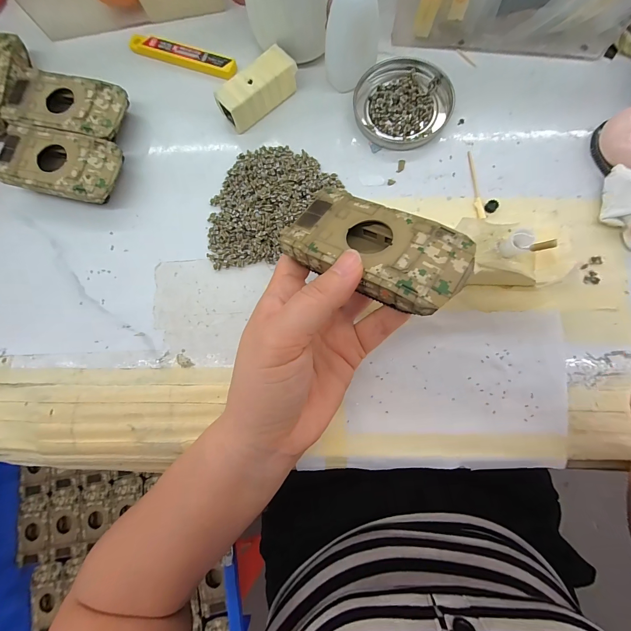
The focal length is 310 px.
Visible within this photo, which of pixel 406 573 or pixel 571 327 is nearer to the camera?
pixel 571 327

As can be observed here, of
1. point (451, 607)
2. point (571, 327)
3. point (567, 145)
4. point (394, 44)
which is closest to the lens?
point (451, 607)

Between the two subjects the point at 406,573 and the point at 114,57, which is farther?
the point at 114,57

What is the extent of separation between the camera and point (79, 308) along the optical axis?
0.812 feet

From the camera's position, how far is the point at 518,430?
0.212m

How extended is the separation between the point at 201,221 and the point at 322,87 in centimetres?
15.7

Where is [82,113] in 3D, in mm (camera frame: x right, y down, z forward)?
(-190, -165, 250)

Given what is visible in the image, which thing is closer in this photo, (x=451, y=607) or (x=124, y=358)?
(x=451, y=607)

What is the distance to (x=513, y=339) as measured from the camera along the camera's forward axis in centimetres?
22.3

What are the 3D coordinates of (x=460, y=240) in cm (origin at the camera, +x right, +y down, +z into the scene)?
(7.3, -3.8, 15.6)

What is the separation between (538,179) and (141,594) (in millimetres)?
414

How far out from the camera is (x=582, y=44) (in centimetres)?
25.6

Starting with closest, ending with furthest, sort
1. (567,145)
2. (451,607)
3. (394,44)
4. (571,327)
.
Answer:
(451,607)
(571,327)
(567,145)
(394,44)

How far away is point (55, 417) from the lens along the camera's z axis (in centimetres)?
22.6

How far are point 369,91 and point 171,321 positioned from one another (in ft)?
0.828

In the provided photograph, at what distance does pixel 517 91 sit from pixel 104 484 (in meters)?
0.718

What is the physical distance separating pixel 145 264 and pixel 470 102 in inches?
11.77

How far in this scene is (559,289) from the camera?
227 millimetres

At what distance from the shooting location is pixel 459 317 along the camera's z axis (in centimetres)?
22.6

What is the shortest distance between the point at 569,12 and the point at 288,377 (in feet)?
1.115

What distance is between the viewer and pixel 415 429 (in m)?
0.216

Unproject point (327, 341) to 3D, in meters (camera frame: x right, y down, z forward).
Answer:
(0.007, 0.015, 0.183)

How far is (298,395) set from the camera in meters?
0.144
